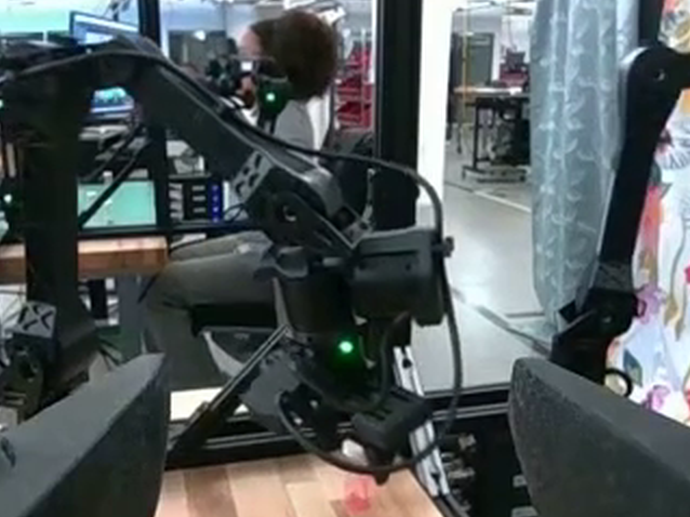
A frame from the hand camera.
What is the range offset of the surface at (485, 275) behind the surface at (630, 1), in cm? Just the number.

143.7

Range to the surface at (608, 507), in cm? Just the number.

8.2

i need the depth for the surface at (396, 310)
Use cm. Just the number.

54.1

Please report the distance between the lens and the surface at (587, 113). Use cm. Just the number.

292.8

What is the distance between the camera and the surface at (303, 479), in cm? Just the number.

70.0

